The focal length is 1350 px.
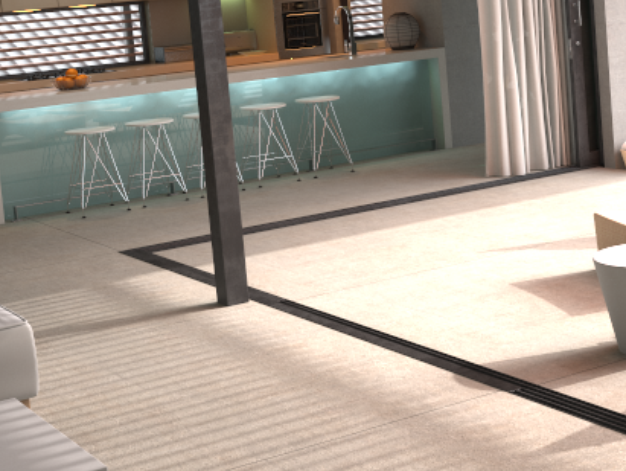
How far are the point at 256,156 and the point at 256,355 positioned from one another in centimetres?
495

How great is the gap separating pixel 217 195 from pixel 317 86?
480 centimetres

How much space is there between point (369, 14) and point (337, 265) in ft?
24.5

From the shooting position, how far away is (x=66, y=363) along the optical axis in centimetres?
612

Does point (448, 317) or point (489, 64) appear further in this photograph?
point (489, 64)

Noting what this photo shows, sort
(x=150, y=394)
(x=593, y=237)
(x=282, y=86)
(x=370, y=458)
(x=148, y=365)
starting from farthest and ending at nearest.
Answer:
(x=282, y=86) > (x=593, y=237) > (x=148, y=365) > (x=150, y=394) > (x=370, y=458)

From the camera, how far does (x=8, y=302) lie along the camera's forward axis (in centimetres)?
746

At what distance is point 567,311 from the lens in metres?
6.22

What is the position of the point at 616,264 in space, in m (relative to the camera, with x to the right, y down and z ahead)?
(1.21, 0.12, 5.34)

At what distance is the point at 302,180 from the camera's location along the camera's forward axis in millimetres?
10858

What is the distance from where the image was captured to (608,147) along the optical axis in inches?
399

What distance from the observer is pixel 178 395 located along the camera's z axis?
548 cm

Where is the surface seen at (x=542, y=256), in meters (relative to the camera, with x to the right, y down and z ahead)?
(1.27, 0.12, 7.39)

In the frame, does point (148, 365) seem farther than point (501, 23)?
No

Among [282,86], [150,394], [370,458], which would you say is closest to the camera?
[370,458]

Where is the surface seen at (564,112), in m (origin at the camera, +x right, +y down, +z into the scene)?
(1.94, -0.95, 10.28)

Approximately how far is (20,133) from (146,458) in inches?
231

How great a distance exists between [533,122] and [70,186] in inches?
141

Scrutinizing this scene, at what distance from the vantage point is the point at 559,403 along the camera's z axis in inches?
194

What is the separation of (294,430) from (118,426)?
2.33 ft

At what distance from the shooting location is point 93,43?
13.2 meters

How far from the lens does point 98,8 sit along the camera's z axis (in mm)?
13150

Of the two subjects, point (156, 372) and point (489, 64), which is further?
point (489, 64)
